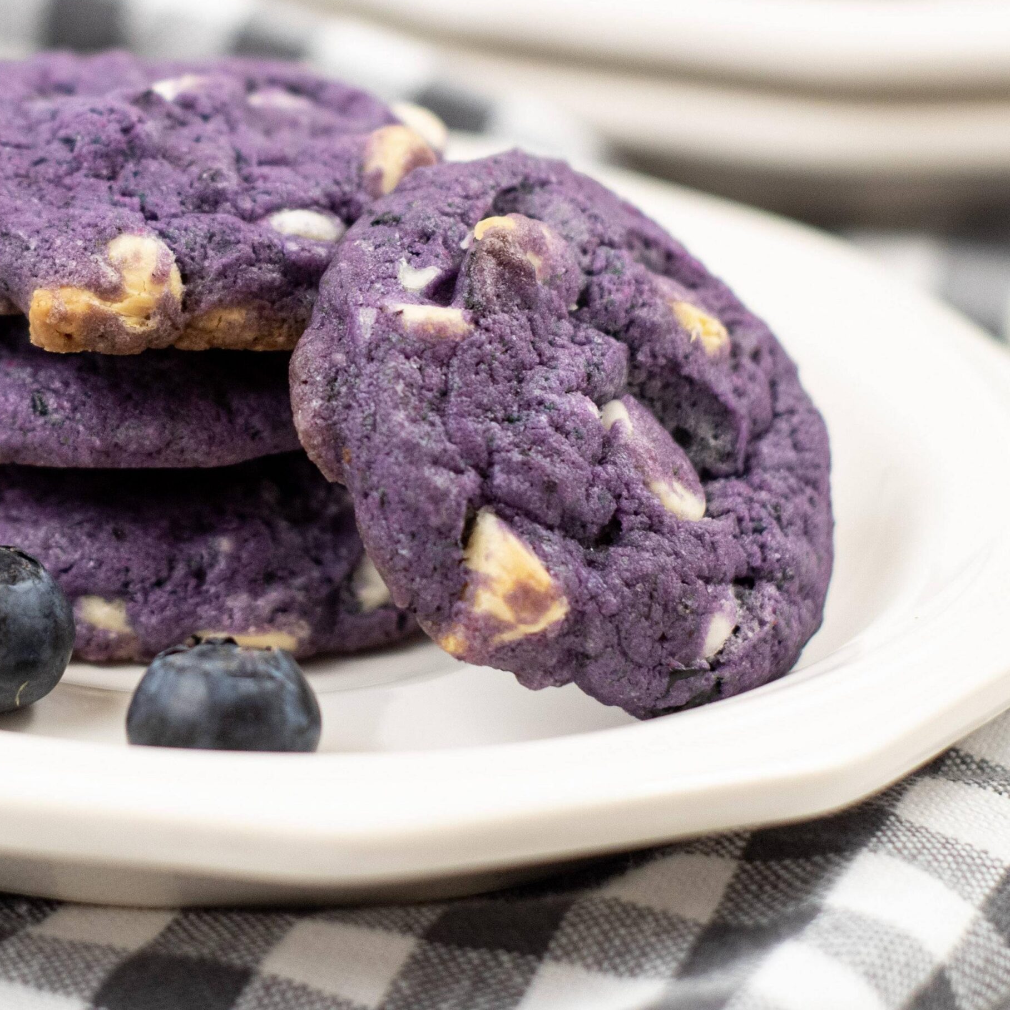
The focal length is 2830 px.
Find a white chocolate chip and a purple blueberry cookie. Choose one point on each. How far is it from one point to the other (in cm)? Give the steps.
White chocolate chip: pixel (95, 308), depth ≈ 20.6 cm
Purple blueberry cookie: pixel (134, 543), depth ≈ 22.3 cm
Offset across the image ≈ 1.9 cm
Depth offset = 22.3 - 20.6 = 1.7 cm
Straight-line distance = √(offset across the image² + depth offset²) = √(1.9² + 1.7²) = 2.5 cm
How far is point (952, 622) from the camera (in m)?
0.208
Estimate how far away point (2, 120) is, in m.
0.221
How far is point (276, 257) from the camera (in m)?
0.211
